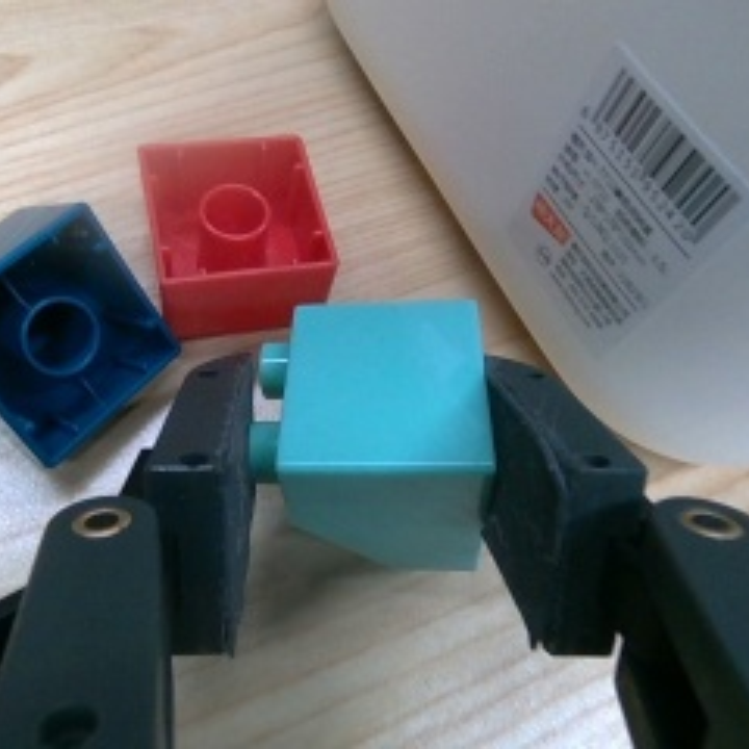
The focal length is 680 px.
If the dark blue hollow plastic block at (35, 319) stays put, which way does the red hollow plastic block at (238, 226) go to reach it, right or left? left
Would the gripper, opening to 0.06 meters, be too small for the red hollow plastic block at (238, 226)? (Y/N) N
